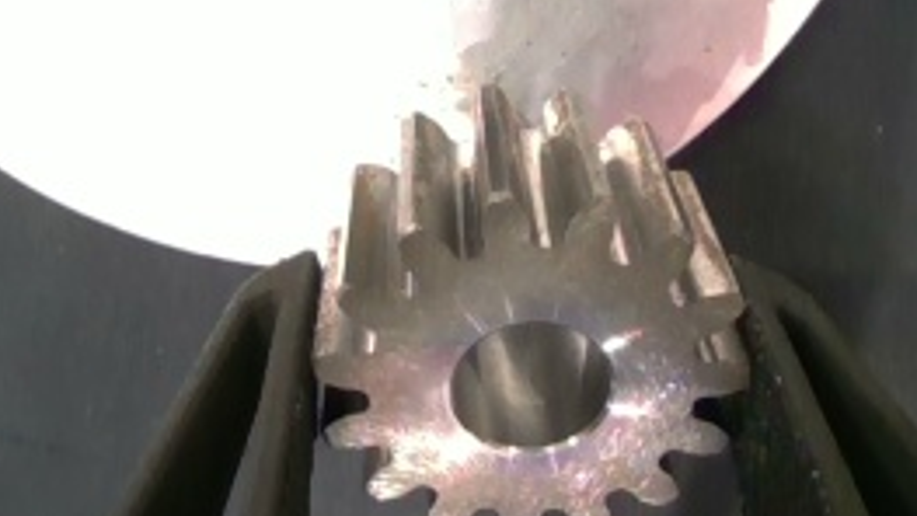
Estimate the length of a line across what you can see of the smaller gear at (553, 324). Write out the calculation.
Real size ≈ 4.0 cm
Opposite edges: (325, 289), (742, 353)
Apparent size = √((742 − 325)² + (353 − 289)²) = 422 px
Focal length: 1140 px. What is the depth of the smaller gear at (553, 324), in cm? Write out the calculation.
Distance = focal length × real size ÷ apparent size = 1140 × 4.0 ÷ 422 = 10.8 cm
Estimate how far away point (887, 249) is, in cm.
16.9
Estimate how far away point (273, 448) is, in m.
0.09
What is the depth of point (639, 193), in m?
0.11
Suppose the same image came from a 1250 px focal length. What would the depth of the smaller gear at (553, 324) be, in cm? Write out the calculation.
Distance = focal length × real size ÷ apparent size = 1250 × 4.0 ÷ 422 = 11.8 cm
